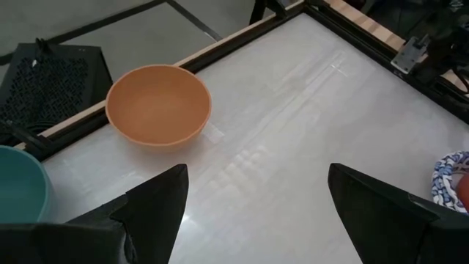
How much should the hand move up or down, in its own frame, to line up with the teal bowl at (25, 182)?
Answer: Measured in the wrist cam image, the teal bowl's vertical distance from the end effector's aim line is 0.109 meters down.
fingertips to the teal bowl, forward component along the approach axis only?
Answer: For the fingertips to be even with the teal bowl, the arm must advance 0.166 meters.
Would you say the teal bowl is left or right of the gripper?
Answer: For alignment with the teal bowl, the direction of travel is left.
